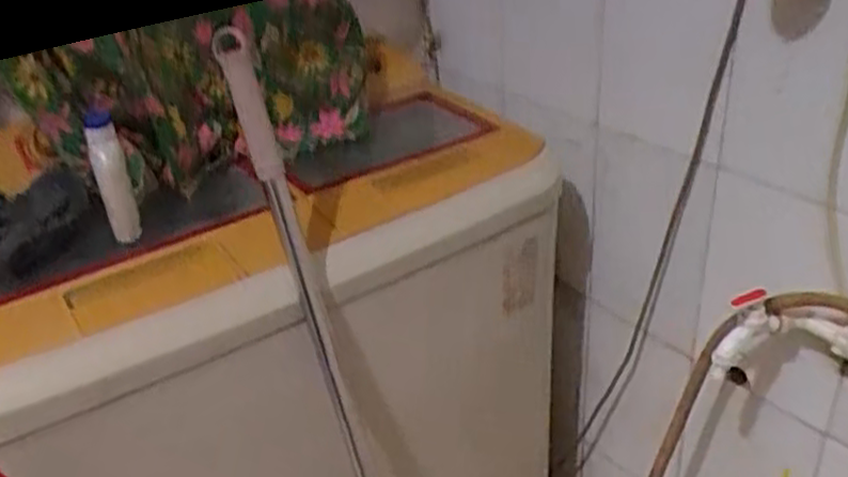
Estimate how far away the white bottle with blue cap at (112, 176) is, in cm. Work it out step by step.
Opposite edges: (93, 110), (131, 243)
Physical size: about 15.0 cm
Size in pixels = sqrt((131 - 93)^2 + (243 - 110)^2) = 138 px
Focal length: about 790 px
Depth = focal length * physical size / size in pixels = 790 * 15.0 / 138 = 85.9 cm
